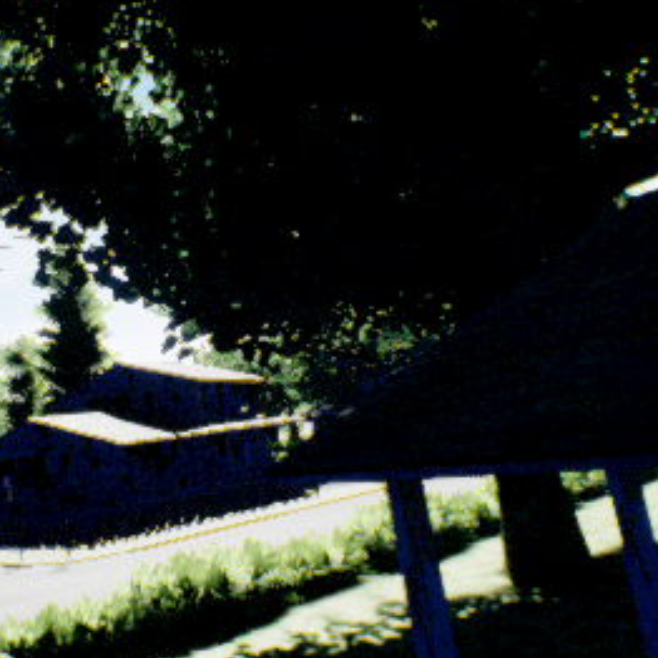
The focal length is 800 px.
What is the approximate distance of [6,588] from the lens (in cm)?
2567

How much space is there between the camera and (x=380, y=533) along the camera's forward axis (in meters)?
22.3

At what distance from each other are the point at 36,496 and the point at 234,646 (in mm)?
34122

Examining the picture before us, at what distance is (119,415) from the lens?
52.5 metres

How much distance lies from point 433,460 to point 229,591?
13.9 m

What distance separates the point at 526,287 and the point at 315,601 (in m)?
12.8

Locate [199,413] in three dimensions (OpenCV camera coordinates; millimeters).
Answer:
(-9269, 5784, 55323)

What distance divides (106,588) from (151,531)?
13.2 m

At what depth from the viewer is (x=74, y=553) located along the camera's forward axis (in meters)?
32.3

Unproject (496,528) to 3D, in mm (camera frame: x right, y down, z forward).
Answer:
(4764, 6009, 26268)

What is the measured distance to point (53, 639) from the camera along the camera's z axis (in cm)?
1449

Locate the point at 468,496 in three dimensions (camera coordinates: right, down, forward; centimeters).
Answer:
(392, 499, 2592)

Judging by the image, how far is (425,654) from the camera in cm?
572

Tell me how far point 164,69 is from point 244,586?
1118cm

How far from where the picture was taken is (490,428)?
4.82 metres

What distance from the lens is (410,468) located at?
4.98m

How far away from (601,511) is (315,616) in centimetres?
1314

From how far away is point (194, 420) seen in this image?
5395 centimetres
